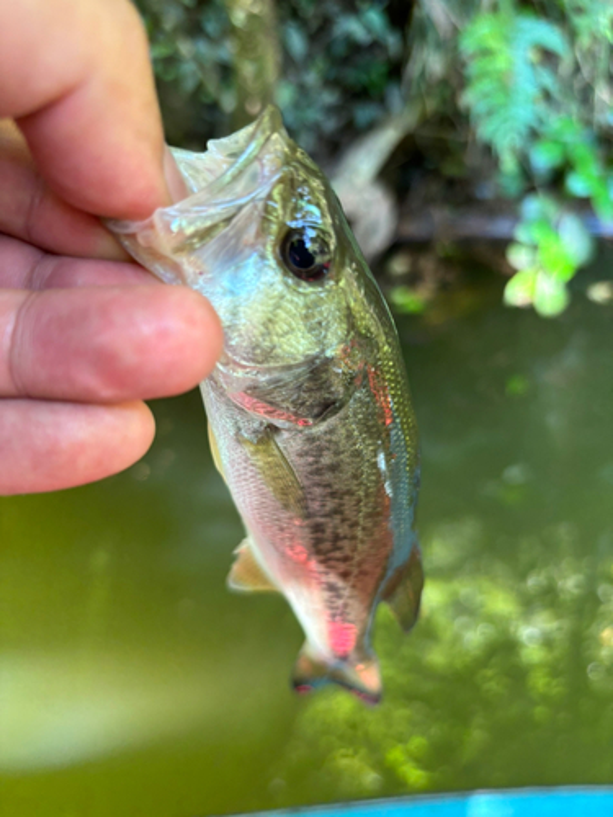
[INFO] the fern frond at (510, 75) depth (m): 1.2
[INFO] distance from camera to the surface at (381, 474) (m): 0.6
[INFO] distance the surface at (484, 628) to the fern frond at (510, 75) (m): 1.0
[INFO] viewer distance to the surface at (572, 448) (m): 1.3
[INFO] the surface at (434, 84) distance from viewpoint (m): 1.6
